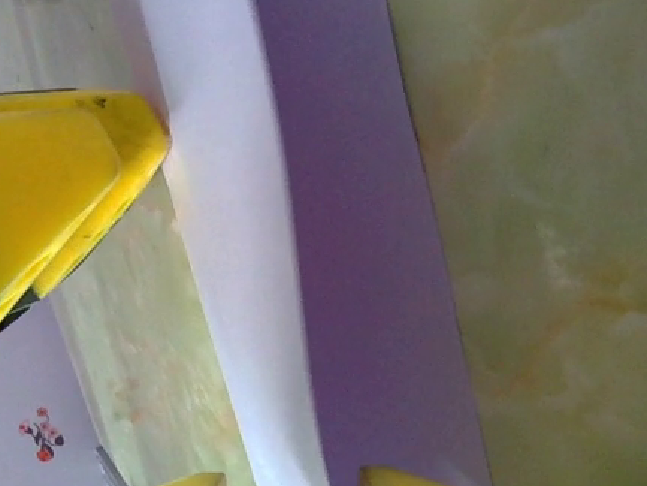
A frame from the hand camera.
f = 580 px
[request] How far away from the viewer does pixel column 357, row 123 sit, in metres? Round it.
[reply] 0.09 metres
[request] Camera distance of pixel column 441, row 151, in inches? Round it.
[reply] 3 inches
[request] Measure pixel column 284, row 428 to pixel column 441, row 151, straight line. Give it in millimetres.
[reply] 74 millimetres
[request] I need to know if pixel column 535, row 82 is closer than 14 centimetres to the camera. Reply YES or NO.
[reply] YES
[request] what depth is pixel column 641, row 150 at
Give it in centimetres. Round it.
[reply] 6 centimetres
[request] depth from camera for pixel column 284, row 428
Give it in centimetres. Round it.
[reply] 13 centimetres
